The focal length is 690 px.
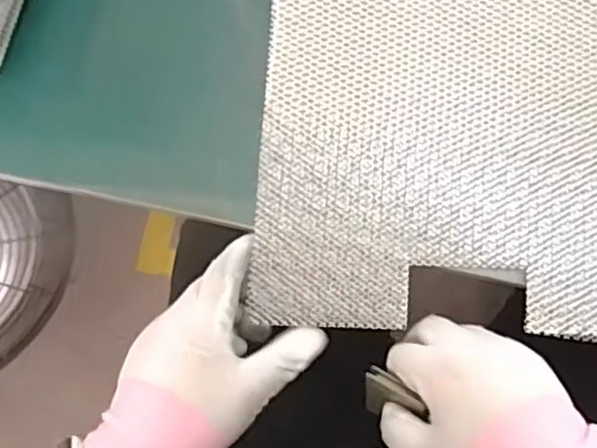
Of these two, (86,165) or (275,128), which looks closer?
(275,128)

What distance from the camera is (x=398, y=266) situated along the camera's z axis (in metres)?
0.440

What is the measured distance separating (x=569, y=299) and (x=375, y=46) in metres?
0.213

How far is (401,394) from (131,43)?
2.612ft

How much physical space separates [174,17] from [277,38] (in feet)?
2.090

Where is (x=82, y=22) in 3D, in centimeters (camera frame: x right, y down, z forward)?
(-28.5, -27.5, 101.0)

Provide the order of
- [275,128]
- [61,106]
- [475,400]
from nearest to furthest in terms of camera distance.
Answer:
[475,400] < [275,128] < [61,106]

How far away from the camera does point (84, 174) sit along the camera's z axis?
106.0cm

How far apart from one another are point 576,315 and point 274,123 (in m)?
0.229

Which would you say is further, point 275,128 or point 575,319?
point 275,128

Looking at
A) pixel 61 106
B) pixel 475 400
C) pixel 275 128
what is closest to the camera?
pixel 475 400

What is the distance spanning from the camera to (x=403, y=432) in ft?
1.316

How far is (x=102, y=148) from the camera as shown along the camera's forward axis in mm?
1063

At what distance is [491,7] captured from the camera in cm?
45.9

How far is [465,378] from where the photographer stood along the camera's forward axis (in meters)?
0.375

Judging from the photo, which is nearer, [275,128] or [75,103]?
[275,128]

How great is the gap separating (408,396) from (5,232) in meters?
0.804

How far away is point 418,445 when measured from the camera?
1.264 feet

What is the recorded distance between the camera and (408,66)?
18.23 inches

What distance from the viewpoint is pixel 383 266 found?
0.443 metres

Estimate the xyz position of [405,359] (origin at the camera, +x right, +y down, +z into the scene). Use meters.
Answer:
(0.066, 0.081, 0.412)

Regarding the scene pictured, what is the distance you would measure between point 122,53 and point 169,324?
70.3 centimetres

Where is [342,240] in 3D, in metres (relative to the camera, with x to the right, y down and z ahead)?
(0.030, 0.011, 0.451)
